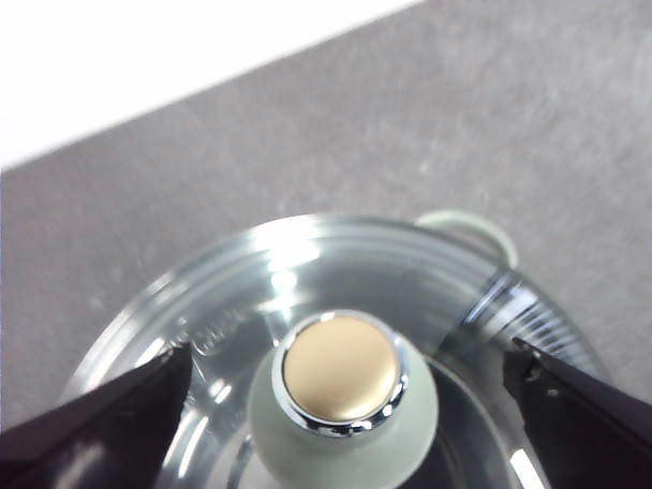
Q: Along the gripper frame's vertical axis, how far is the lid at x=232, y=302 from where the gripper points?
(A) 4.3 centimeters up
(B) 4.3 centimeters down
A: B
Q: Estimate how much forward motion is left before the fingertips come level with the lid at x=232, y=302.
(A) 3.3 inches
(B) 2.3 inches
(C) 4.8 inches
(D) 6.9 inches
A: C
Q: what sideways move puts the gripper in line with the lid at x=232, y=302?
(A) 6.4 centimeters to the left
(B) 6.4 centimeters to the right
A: A
